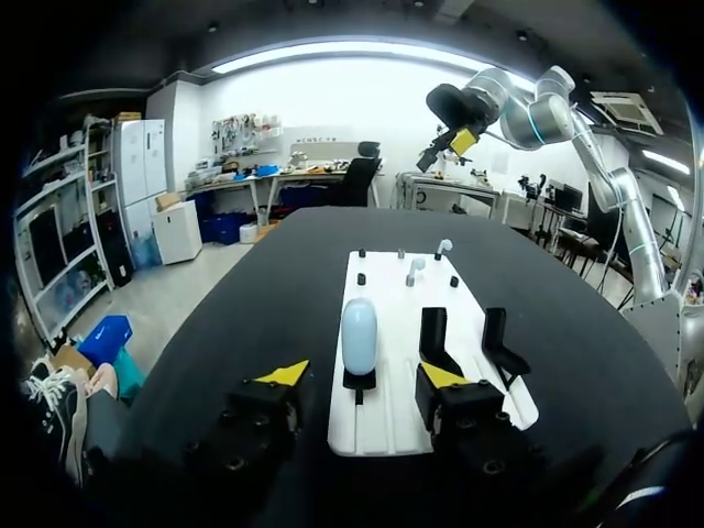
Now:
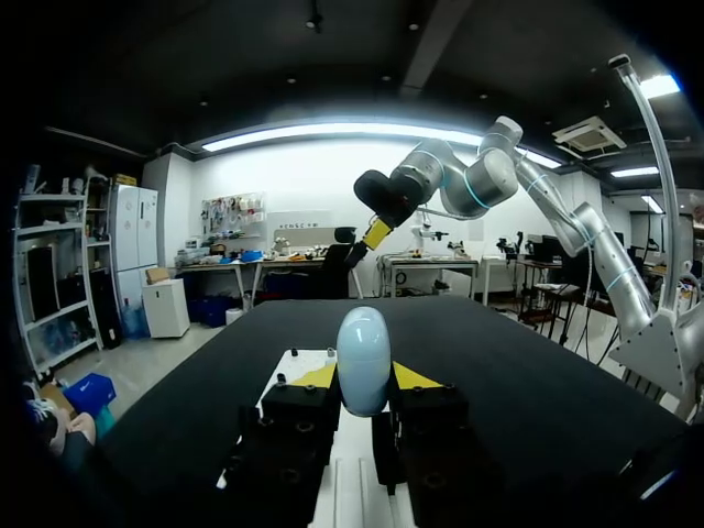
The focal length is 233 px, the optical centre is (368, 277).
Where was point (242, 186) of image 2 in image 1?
[255, 104]
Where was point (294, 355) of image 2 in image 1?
[362, 257]
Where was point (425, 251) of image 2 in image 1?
[447, 174]
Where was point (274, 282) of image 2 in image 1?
[290, 195]
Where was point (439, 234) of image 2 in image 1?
[463, 160]
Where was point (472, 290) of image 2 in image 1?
[490, 220]
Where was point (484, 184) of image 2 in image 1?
[546, 122]
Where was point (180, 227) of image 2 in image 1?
[190, 150]
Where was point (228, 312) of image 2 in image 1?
[242, 229]
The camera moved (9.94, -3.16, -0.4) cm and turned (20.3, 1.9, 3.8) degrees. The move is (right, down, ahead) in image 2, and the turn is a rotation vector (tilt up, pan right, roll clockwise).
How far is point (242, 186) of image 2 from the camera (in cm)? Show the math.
Same point in image 1: (255, 104)
Lens distortion: too large to triangulate
Depth by eye ≈ 290.5 cm
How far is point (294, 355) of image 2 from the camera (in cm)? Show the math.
Same point in image 1: (362, 257)
Lens distortion: too large to triangulate
Depth by eye ≈ 34.4 cm
